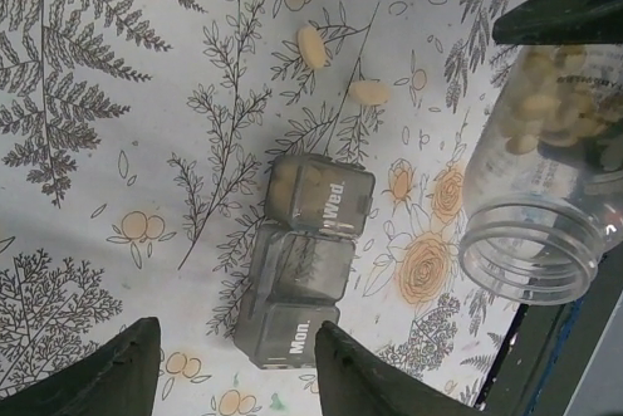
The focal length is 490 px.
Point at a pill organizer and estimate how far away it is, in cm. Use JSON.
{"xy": [317, 194], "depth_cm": 18.6}
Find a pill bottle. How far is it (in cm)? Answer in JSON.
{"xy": [554, 172], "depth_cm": 13.8}
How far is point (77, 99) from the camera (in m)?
0.157
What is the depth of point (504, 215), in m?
0.140
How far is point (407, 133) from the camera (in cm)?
23.3
